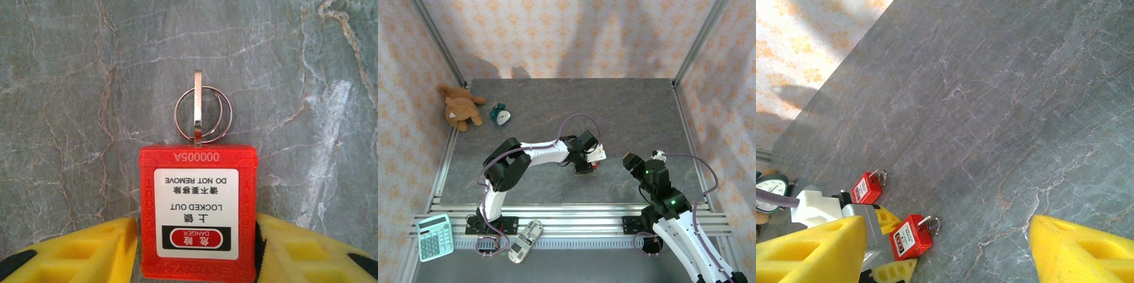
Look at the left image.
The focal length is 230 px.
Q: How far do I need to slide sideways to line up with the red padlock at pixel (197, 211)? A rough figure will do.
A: Best guess: 3 mm to the right.
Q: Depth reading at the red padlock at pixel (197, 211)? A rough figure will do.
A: 76 mm.
